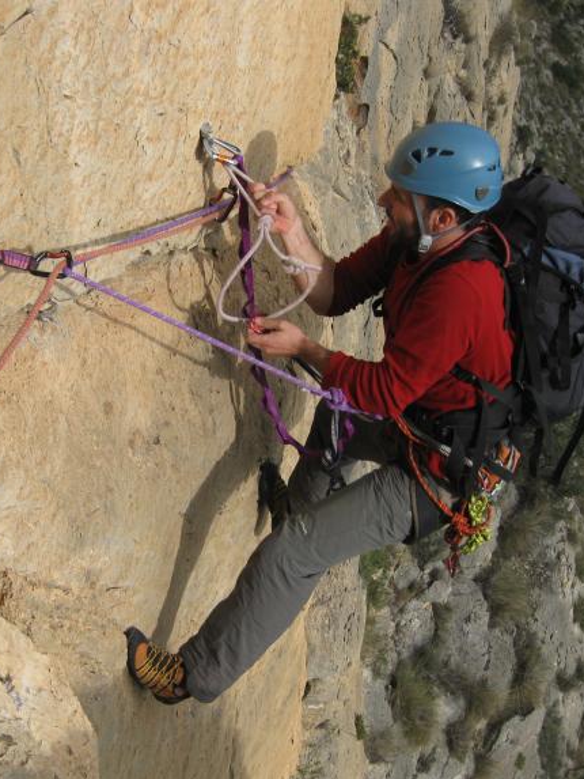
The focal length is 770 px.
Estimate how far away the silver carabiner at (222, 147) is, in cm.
334.4
